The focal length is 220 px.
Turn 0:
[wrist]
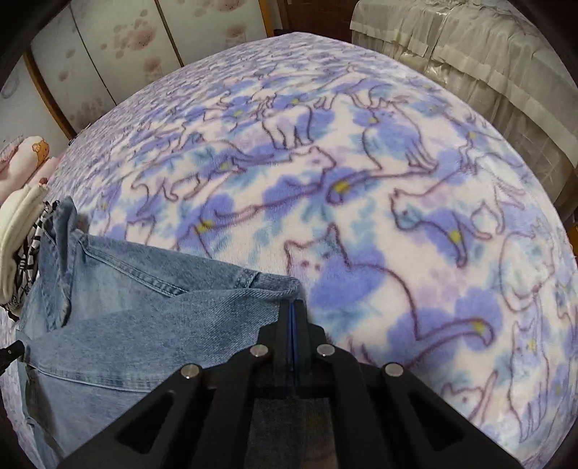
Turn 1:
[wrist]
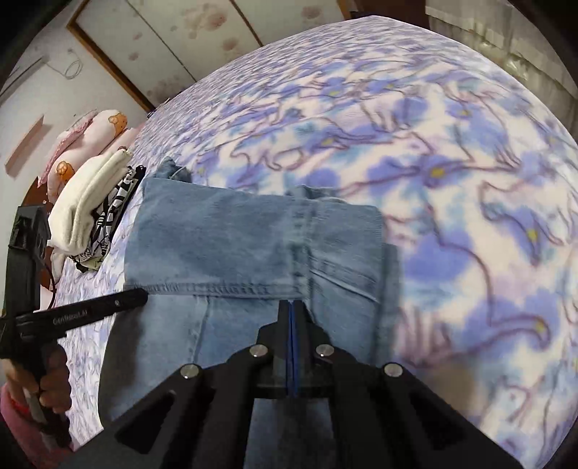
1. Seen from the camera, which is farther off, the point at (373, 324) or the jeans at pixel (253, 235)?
The more distant is the jeans at pixel (253, 235).
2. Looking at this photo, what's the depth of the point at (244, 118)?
It's roughly 30.7 centimeters from the lens.
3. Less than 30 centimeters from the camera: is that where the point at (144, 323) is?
yes
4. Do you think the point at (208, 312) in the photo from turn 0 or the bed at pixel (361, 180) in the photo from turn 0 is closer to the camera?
The point at (208, 312) in the photo from turn 0 is closest.
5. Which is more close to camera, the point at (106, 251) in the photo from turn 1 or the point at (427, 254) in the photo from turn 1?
The point at (427, 254) in the photo from turn 1 is nearer.
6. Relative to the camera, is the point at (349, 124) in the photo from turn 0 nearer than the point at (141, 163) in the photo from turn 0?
yes
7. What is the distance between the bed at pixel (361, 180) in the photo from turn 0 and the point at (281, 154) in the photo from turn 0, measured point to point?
approx 7.5 centimeters
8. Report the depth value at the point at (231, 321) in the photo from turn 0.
That's 12.2 centimeters.
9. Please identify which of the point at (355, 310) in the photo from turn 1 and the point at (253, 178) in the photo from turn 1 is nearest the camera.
The point at (355, 310) in the photo from turn 1 is closest.
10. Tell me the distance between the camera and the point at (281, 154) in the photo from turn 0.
18.5 centimeters.
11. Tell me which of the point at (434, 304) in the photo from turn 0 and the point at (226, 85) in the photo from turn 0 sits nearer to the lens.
The point at (434, 304) in the photo from turn 0 is in front.
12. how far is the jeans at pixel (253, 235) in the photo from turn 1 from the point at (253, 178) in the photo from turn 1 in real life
Approximately 11.6 centimeters.
